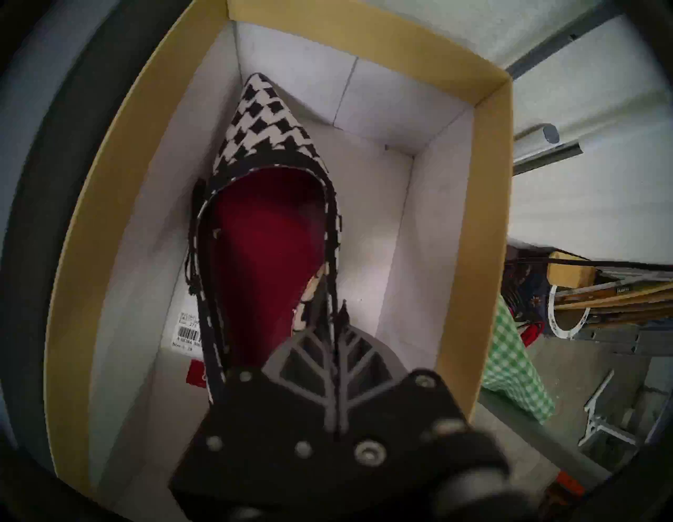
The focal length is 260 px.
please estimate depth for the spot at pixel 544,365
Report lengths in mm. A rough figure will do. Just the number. 1440
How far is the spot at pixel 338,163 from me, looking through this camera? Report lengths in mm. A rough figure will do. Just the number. 191
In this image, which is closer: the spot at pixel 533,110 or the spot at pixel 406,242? spot at pixel 406,242
